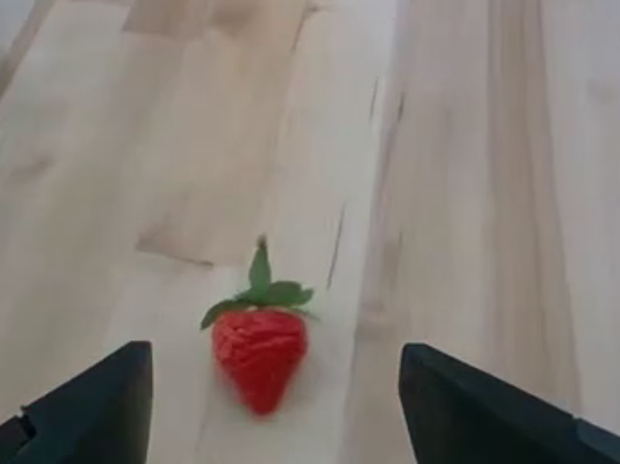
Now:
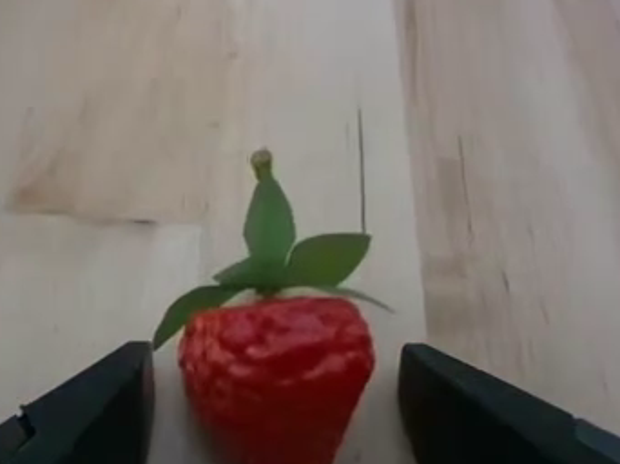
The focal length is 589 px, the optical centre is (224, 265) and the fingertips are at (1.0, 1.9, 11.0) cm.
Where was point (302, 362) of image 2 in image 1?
[262, 338]
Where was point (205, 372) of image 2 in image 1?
[221, 339]
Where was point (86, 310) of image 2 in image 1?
[169, 311]
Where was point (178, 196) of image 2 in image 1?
[228, 249]
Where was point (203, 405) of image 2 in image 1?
[218, 354]
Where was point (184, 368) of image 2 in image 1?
[213, 337]
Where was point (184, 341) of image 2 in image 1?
[215, 325]
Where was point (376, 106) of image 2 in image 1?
[354, 205]
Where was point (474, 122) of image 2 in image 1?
[413, 221]
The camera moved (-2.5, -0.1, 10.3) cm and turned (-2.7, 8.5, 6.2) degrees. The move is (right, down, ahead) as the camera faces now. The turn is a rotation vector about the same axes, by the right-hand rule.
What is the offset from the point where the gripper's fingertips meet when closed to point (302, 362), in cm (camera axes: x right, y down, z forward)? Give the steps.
In image 1: (262, 338)
Lens distortion: small
Corrected for the turn = (262, 338) rotated by (2.7, -8.5, -6.2) degrees = (181, 310)
Disparity in x = 181 − 302 = -121 px
Pixels from centre = 181 − 224 = -43 px
Depth = (focal length × move right − pixels from centre × move ahead) ÷ disparity = (589 × (-2.5) − (-43) × 10.3) ÷ (-121) = (-1472.5 − (-442.9)) ÷ (-121) = -1029.6 ÷ (-121) = 8.5 cm
Right of the camera = (x − centre x) × depth ÷ focal length = (302 − 224) × 8.5 ÷ 589 = 1.1 cm
Down from the camera = (y − centre y) × depth ÷ focal length = (362 − 265) × 8.5 ÷ 589 = 1.4 cm
Offset = (right, down, depth) − fingertips = (1.1, 1.4, 8.5) − (1.0, 1.9, 11.0) = (0.1, -0.5, -2.5) cm
Would closing now pinch that exact spot? maybe
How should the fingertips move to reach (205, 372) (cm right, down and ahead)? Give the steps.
In image 1: (221, 339)
Lens distortion: too large to triangulate
Estimated depth ≈ 9.1 cm
Right of the camera = (x − centre x) × depth ÷ focal length = (205 − 224) × 9.1 ÷ 589 = -0.3 cm
Down from the camera = (y − centre y) × depth ÷ focal length = (372 − 265) × 9.1 ÷ 589 = 1.7 cm
Offset = (right, down, depth) − fingertips = (-0.3, 1.7, 9.1) − (1.0, 1.9, 11.0) = (-1.3, -0.2, -1.9) cm
Would closing now pinch that exact spot? yes
